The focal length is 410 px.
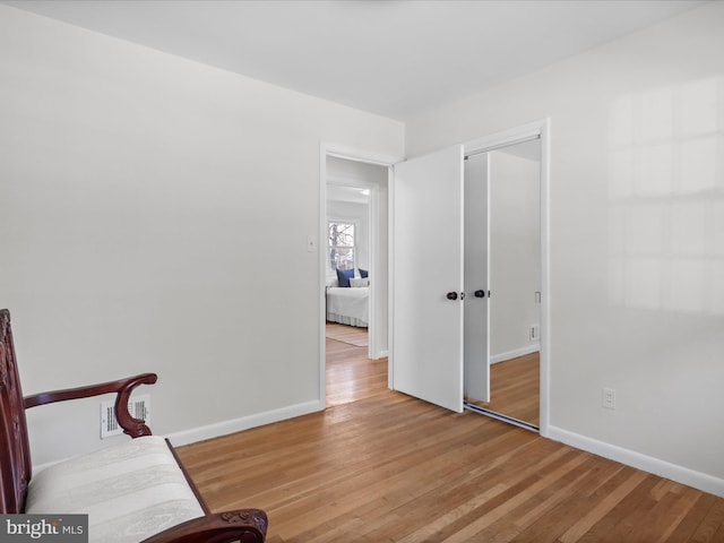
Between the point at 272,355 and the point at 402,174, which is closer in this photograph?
the point at 272,355

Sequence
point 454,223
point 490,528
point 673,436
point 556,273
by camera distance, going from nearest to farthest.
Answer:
1. point 490,528
2. point 673,436
3. point 556,273
4. point 454,223

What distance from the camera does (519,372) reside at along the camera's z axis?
13.3 ft

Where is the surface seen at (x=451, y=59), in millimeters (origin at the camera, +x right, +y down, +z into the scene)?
(582, -1372, 2635)

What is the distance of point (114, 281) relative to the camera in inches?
94.6

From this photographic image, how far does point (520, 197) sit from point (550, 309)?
66.3 inches

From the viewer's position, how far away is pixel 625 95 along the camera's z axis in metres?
2.38

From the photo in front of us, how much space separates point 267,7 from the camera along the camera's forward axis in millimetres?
2092

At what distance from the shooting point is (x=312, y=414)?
3188mm

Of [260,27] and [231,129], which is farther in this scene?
[231,129]

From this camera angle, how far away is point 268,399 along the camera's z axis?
3.01m

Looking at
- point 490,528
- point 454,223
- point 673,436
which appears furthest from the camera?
point 454,223

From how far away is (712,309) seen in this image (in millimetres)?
2066

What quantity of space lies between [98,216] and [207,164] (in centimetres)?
73

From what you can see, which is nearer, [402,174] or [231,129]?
[231,129]

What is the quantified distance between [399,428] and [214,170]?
222 centimetres

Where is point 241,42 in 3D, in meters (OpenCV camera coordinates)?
(-0.72, -1.36, 2.42)

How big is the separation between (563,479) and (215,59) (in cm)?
326

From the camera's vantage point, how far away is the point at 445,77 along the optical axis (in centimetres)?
291

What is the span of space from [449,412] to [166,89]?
3.06 metres

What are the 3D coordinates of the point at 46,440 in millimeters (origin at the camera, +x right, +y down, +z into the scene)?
(-1714, 920, 2217)

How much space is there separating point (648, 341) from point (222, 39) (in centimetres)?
300

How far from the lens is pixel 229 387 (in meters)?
2.83
